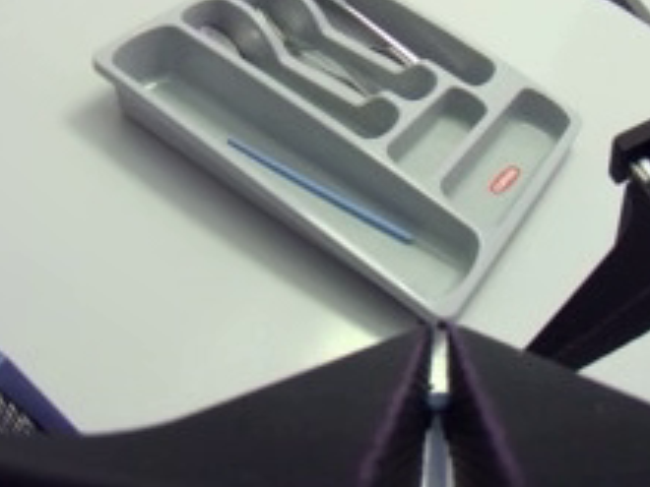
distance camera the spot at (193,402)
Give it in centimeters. About 42.2 centimeters
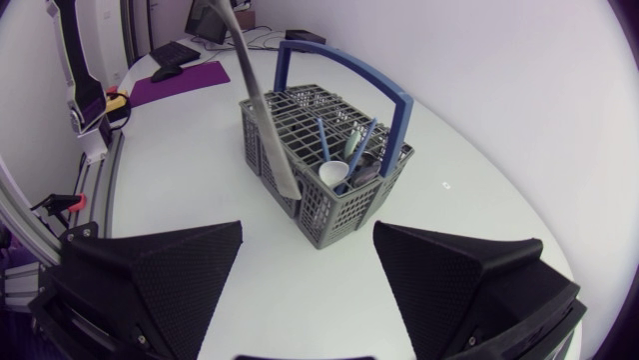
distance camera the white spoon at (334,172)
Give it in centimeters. About 21.4 centimeters
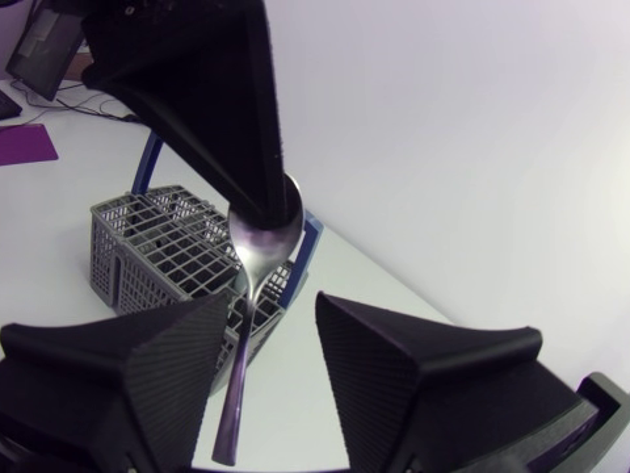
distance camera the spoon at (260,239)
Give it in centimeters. About 10.7 centimeters
